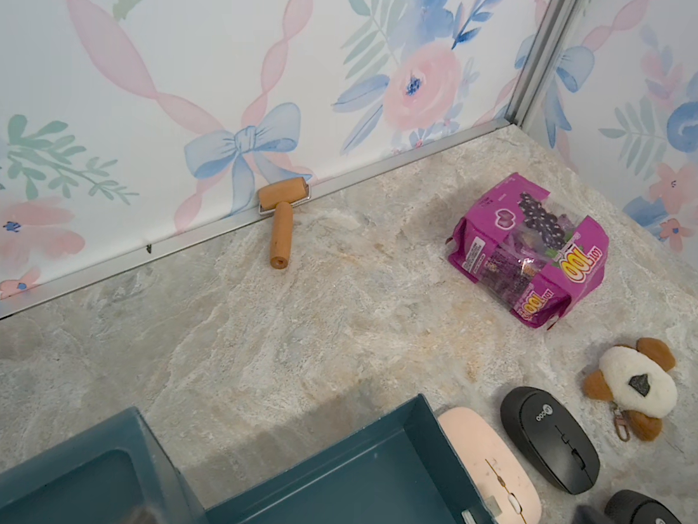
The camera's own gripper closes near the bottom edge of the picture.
Query: How far must you still advance to be level with the black mouse located at <541, 425>?
Result: 22.8 centimetres
Query: Estimate the left/right move needed to align the gripper with the black mouse located at <541, 425>.
Result: Right by 16.0 centimetres
